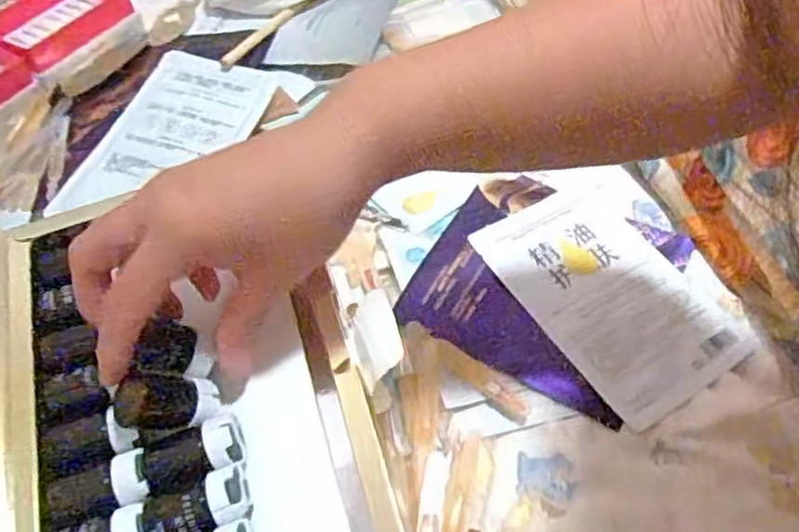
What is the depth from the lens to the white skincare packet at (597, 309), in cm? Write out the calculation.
Edge pixels: (529, 205), (698, 395)
Actual size across the view ≈ 16.5 cm
Size in the image = √((698 − 529)² + (395 − 205)²) = 254 px
Focal length ≈ 690 px
Distance from the camera = focal length × actual size ÷ size in the image = 690 × 16.5 ÷ 254 = 44.8 cm
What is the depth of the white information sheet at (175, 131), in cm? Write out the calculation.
Edge pixels: (45, 214), (274, 74)
Actual size across the view ≈ 20.5 cm
Size in the image = √((274 − 45)² + (214 − 74)²) = 268 px
Distance from the camera = focal length × actual size ÷ size in the image = 690 × 20.5 ÷ 268 = 52.8 cm
